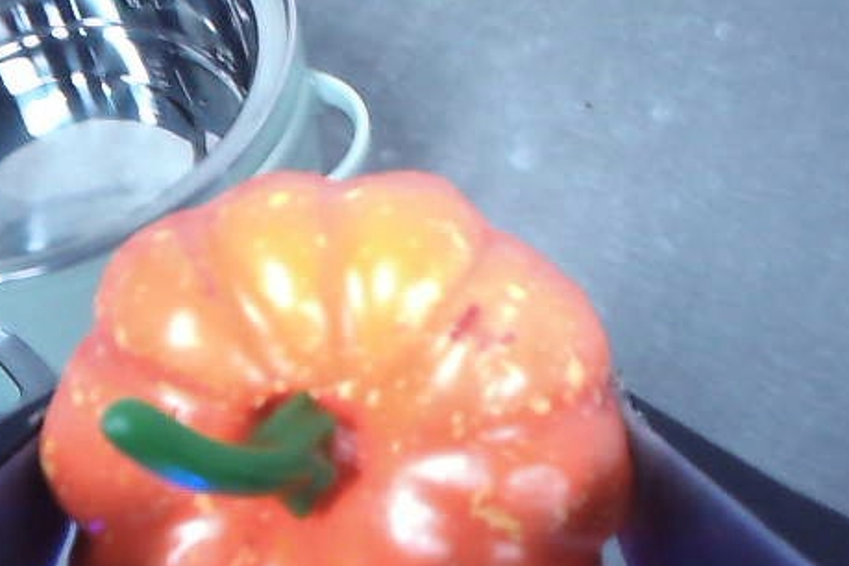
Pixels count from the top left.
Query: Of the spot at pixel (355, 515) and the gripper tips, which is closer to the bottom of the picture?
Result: the spot at pixel (355, 515)
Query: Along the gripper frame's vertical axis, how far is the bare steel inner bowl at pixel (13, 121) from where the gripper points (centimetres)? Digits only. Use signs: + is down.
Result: 3.1
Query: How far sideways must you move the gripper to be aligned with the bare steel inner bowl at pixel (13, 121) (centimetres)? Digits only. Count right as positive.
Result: -18.0
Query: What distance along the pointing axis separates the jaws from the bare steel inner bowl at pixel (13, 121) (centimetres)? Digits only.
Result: 34.0
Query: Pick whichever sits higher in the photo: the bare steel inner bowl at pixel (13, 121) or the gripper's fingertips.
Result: the bare steel inner bowl at pixel (13, 121)
